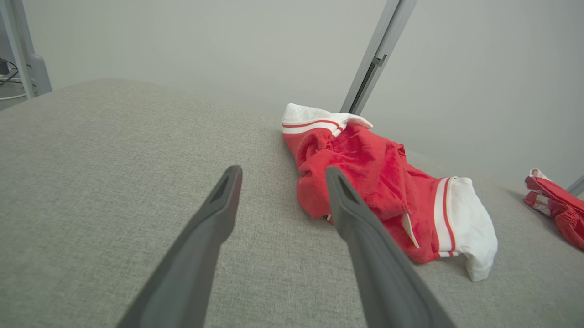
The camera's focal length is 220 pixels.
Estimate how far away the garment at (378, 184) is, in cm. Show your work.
Actual size ≈ 25.4 cm
Endpoints: (288, 146), (495, 234)
Size in pixels = √((495 − 288)² + (234 − 146)²) = 225 px
Distance from the camera = focal length × actual size / size in pixels = 220 × 25.4 / 225 = 24.8 cm
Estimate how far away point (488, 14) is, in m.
0.57
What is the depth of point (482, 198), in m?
0.37
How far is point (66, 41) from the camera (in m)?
0.62
